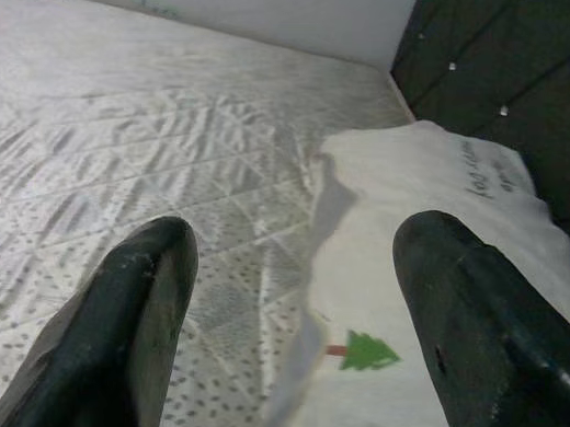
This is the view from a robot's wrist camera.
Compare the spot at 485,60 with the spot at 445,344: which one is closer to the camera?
The spot at 445,344.

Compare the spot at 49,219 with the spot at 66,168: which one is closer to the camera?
The spot at 49,219.

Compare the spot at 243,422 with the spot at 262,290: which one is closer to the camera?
The spot at 243,422.

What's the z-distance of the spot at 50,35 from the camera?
~103.9 cm.

